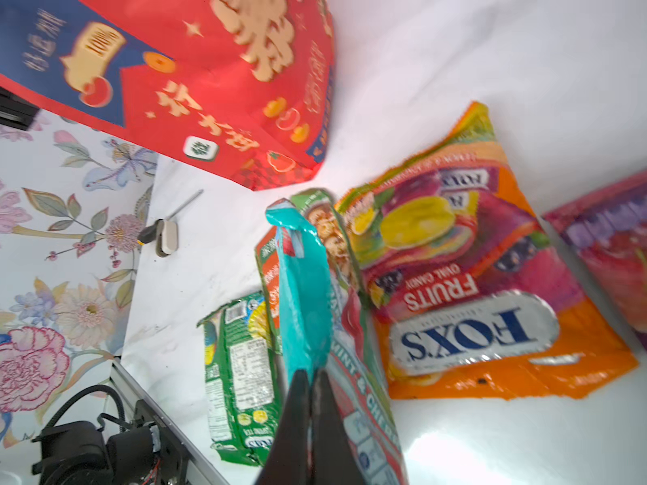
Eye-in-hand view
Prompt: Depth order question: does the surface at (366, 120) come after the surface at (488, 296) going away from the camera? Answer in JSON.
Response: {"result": true}

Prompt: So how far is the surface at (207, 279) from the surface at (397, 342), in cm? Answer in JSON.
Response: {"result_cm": 32.1}

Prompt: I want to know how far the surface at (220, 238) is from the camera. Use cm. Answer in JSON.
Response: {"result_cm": 41.2}

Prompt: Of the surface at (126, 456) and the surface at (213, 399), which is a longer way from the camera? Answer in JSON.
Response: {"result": "surface at (126, 456)"}

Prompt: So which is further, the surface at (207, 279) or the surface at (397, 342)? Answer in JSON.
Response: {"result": "surface at (207, 279)"}

